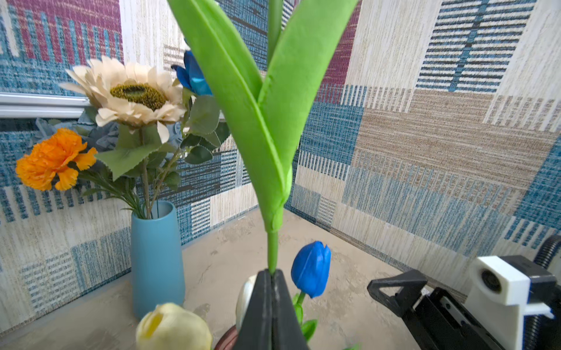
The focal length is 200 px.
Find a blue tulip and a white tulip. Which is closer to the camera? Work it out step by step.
Blue tulip: at (312, 260), depth ≈ 17.0 cm
White tulip: at (170, 328), depth ≈ 10.3 cm
Depths: 10.3 < 17.0
Closer: white tulip
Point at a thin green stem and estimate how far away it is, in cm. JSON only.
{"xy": [277, 15], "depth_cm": 7.2}
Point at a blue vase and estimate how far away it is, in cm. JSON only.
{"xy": [156, 260], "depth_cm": 35.8}
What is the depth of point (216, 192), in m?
0.681
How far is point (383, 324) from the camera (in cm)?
45.1
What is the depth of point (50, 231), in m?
0.381
